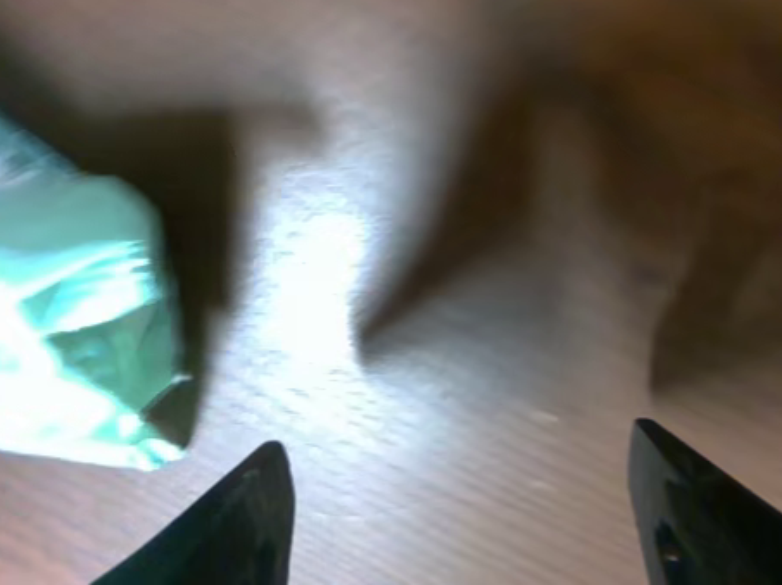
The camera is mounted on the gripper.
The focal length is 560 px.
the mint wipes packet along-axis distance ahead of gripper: 0.2 inches
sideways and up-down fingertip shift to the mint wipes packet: 2.6 inches left, 0.9 inches up
